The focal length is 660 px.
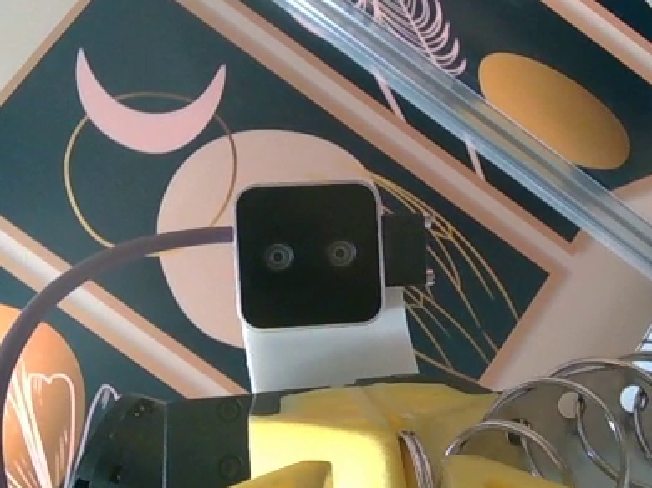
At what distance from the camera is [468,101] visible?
74.1 cm

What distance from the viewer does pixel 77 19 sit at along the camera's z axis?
75.7 cm

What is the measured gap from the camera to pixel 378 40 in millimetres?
749

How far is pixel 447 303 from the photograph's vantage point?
747 millimetres

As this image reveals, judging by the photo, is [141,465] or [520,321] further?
[520,321]

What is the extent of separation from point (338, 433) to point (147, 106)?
69.9 centimetres

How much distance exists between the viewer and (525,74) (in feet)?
2.075

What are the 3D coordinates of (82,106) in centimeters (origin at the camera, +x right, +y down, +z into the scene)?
(-26.7, -15.2, 74.9)

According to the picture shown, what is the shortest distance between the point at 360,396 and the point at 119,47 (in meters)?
0.706

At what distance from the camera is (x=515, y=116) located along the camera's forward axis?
2.356 feet

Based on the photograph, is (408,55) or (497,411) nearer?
(497,411)

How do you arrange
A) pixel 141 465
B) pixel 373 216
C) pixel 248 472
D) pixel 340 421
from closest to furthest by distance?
pixel 340 421 → pixel 248 472 → pixel 373 216 → pixel 141 465

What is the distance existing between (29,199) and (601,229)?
641 mm

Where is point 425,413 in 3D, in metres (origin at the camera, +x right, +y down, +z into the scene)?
(0.018, 0.031, 0.118)

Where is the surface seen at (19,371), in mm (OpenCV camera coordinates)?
(-323, 135, 719)

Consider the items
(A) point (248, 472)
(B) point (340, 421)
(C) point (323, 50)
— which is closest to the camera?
(B) point (340, 421)

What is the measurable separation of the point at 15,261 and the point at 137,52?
0.869 feet

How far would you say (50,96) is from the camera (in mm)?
748

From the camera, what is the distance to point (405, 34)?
72.2 centimetres

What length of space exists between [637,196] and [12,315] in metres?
0.683

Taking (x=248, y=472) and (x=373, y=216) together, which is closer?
(x=248, y=472)

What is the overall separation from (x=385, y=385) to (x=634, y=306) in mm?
686

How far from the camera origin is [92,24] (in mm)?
758
